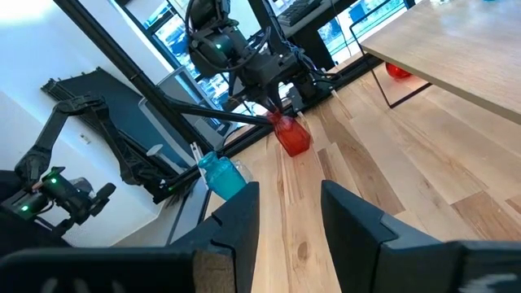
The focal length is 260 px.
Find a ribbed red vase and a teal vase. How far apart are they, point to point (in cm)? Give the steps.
Ribbed red vase: pixel (291, 133), depth ≈ 58.3 cm
Teal vase: pixel (220, 172), depth ≈ 54.3 cm
Difference in the image plane ≈ 17.0 cm
Depth difference = 58.3 − 54.3 = 4.0 cm
Distance = √(difference in the image plane² + depth difference²) = √(17.0² + 4.0²) = 17.5 cm
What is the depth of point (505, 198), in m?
0.276
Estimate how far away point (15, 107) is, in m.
2.441
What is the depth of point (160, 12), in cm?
326.6
